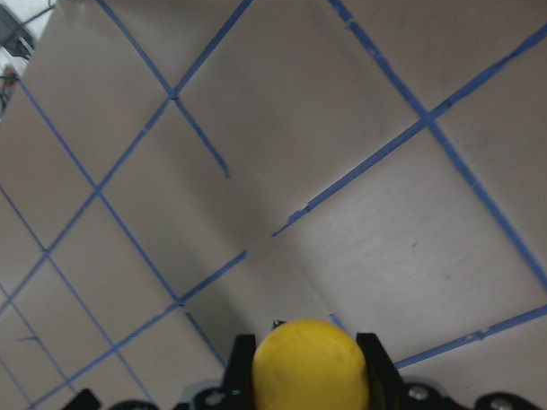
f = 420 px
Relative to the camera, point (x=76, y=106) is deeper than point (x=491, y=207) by 0.239 m.
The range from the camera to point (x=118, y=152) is 0.665 m.
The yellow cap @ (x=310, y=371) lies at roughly 0.145 m from the camera.
